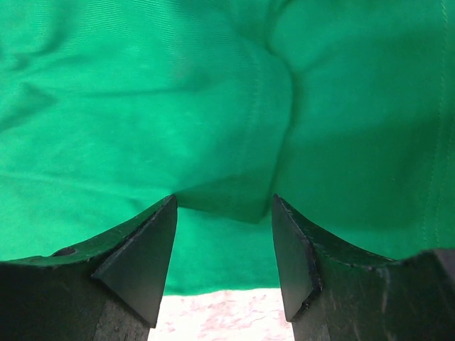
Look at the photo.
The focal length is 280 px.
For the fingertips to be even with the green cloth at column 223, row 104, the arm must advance 3 centimetres.
